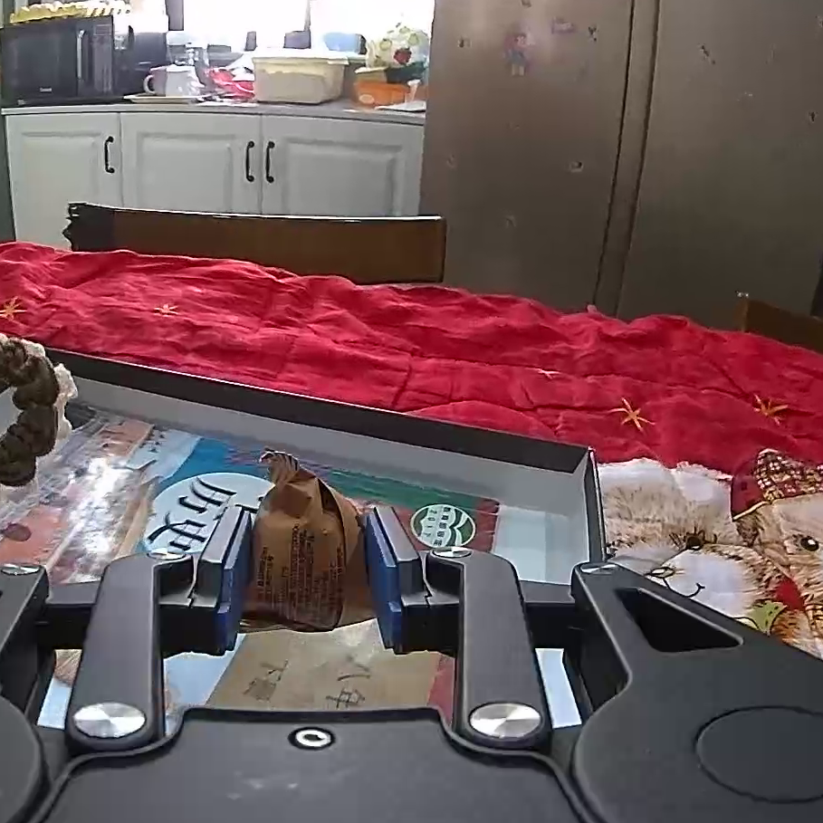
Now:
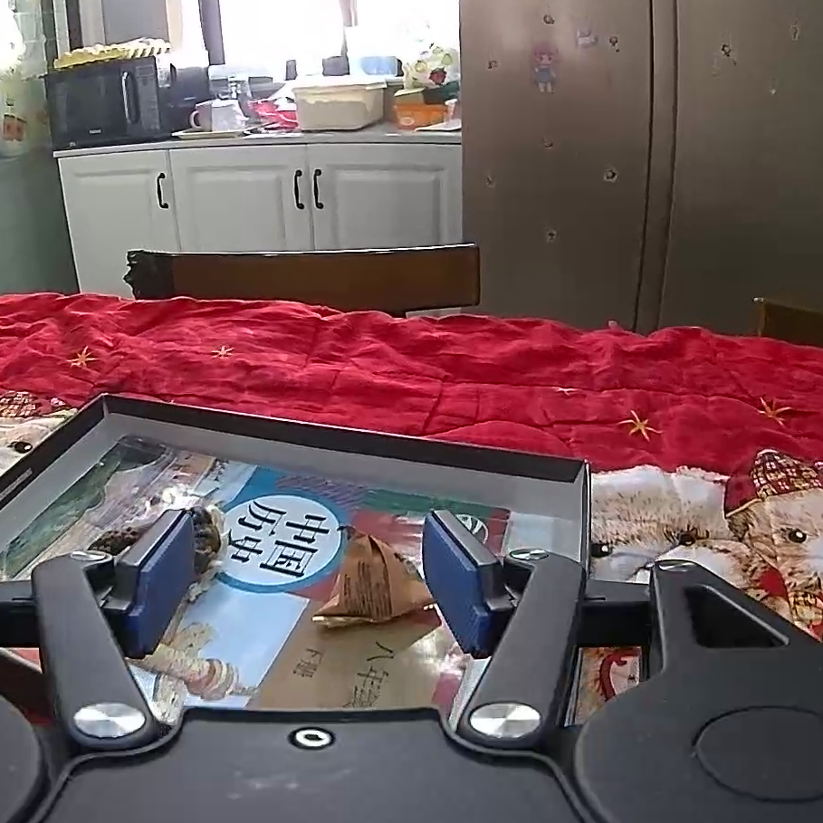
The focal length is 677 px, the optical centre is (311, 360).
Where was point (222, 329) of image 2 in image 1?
[166, 286]
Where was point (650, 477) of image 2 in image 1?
[650, 472]
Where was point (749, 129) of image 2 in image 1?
[722, 131]
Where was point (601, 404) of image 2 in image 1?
[588, 389]
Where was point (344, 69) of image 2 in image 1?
[306, 43]
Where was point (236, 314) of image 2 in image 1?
[182, 271]
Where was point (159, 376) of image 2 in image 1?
[94, 332]
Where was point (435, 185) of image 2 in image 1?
[390, 165]
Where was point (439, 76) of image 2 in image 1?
[404, 56]
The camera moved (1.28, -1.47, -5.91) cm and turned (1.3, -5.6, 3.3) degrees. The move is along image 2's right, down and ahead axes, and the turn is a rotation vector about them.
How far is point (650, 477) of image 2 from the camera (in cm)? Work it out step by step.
Same point in image 1: (650, 472)
Lens distortion: too large to triangulate
Depth ~ 36.5 cm
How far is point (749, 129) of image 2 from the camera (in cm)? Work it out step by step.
Same point in image 1: (722, 131)
Lens distortion: too large to triangulate
Depth ~ 107.4 cm
